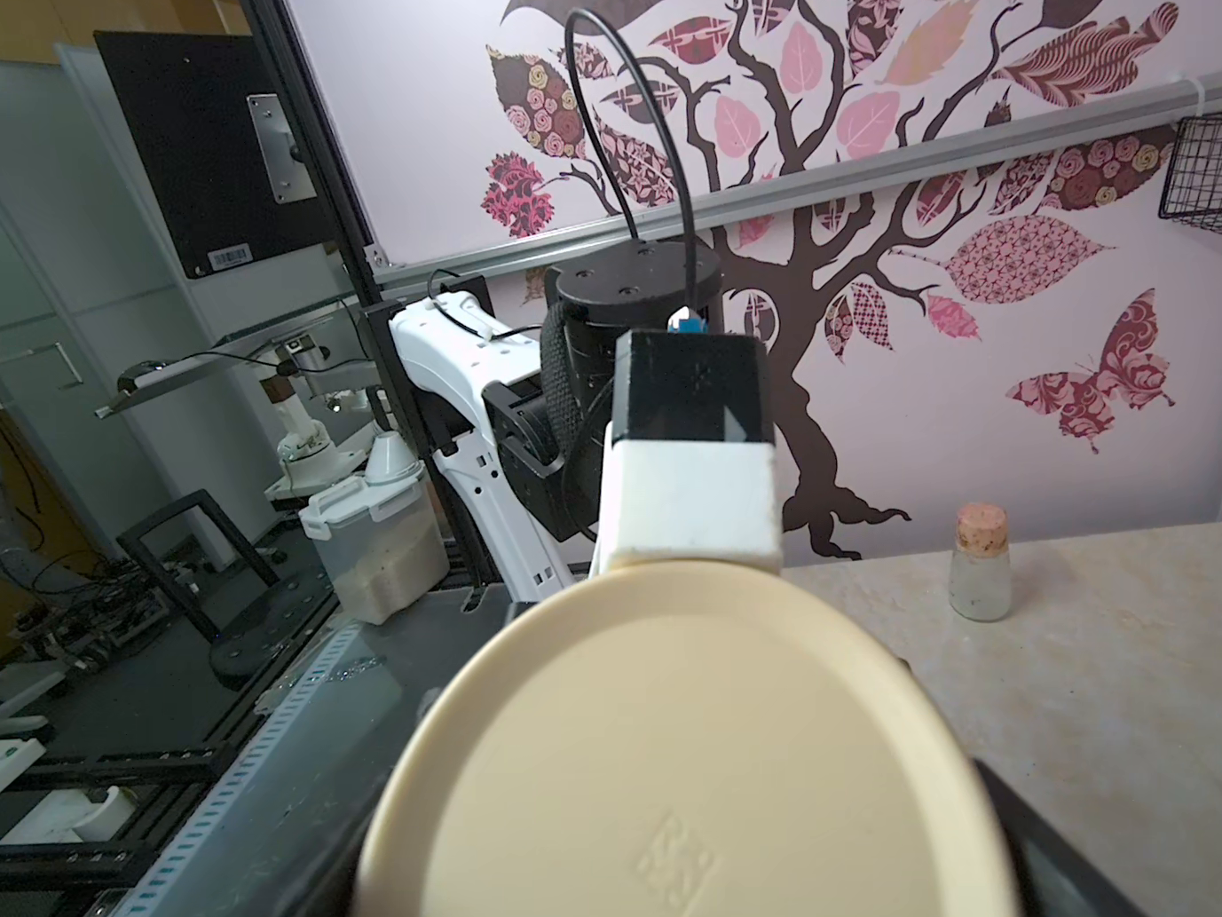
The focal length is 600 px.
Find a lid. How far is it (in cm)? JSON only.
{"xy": [681, 817], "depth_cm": 7.3}
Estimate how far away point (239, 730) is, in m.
0.742
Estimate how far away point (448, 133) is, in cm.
65.6
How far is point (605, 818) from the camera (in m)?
0.074
